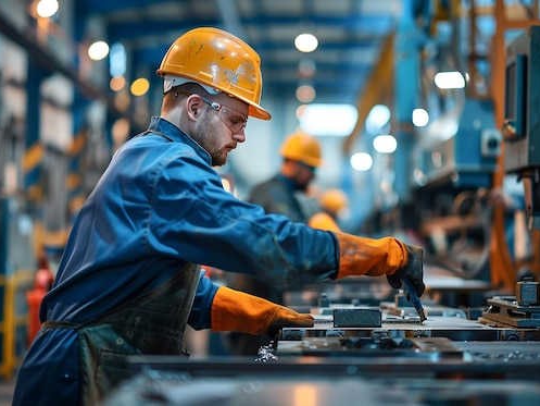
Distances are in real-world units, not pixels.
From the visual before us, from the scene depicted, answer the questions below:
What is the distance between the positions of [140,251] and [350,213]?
2348 cm

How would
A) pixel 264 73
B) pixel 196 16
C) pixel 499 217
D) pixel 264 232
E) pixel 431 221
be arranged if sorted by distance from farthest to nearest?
1. pixel 264 73
2. pixel 196 16
3. pixel 431 221
4. pixel 499 217
5. pixel 264 232

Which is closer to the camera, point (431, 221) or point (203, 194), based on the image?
point (203, 194)

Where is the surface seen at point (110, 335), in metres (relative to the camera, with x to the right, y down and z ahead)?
(-0.43, 0.36, 2.27)

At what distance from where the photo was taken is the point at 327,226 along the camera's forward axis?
496 centimetres

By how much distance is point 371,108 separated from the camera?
15.3 m

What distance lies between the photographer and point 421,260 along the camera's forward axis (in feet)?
7.72

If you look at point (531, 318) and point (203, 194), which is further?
point (531, 318)

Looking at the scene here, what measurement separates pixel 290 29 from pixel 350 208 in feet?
32.5

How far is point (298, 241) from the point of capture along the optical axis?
214cm

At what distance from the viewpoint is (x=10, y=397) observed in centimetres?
689

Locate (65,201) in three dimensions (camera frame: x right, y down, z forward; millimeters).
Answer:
(-2581, -14, 10629)

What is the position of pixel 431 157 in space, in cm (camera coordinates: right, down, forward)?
(150, -42, 775)

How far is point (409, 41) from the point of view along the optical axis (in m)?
9.60

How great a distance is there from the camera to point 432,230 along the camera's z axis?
971 centimetres

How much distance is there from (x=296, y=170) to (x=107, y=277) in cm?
425

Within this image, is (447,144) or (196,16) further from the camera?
(196,16)

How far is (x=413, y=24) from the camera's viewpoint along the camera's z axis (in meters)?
9.46

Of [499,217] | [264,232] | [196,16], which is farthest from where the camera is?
[196,16]

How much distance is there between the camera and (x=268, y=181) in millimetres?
5821

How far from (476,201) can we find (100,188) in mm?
5335

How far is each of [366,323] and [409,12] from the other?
300 inches

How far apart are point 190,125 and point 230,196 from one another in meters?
0.52
